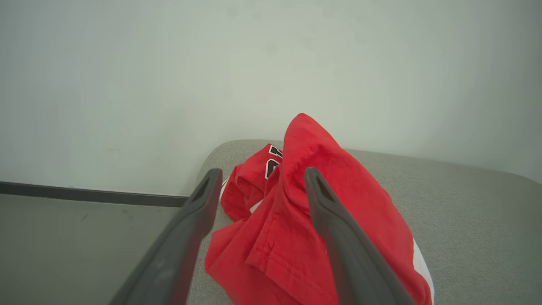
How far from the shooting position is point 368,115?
19.56 inches

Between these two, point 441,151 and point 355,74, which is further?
point 441,151

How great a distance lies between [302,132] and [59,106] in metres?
0.571

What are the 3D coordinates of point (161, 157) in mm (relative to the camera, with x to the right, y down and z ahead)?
(-287, -31, 548)

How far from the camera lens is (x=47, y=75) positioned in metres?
0.405

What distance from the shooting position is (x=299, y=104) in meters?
0.477

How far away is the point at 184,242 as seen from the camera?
70mm

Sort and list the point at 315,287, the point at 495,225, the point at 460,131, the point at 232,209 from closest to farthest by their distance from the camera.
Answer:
the point at 315,287 < the point at 232,209 < the point at 495,225 < the point at 460,131

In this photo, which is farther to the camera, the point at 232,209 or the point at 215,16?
the point at 215,16

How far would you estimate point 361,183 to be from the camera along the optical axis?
178 millimetres

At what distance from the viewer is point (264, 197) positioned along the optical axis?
0.204m

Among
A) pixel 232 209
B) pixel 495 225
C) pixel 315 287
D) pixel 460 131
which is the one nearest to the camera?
pixel 315 287

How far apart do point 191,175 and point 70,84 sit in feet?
1.072

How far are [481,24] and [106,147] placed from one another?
86.6 centimetres

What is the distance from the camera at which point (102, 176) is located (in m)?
0.576

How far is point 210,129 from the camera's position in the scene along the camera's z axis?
50.6 centimetres

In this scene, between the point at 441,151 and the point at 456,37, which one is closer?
the point at 456,37

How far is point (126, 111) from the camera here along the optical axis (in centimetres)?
46.4

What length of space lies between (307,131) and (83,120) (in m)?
0.548

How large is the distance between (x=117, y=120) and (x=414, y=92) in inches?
26.99

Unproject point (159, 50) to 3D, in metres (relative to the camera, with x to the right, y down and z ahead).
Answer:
(-0.215, -0.229, 0.395)

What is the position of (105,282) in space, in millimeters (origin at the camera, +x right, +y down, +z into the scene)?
(-386, 265, 471)

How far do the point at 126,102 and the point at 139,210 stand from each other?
1.087 feet
